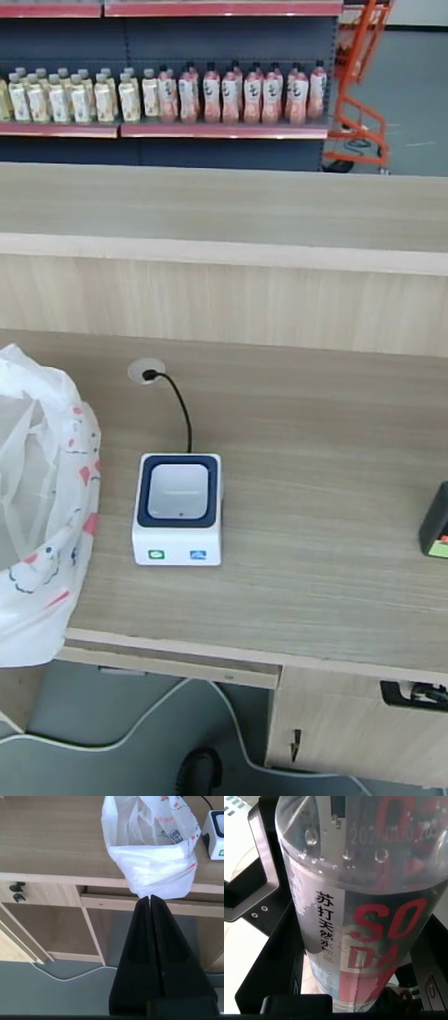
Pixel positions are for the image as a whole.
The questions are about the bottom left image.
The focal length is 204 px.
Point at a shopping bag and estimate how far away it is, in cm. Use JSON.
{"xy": [152, 852], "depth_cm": 35.7}
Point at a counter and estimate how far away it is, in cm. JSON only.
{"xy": [24, 833], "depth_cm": 52.6}
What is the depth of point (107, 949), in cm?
101.6
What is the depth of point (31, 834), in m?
0.52
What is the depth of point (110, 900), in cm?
52.4
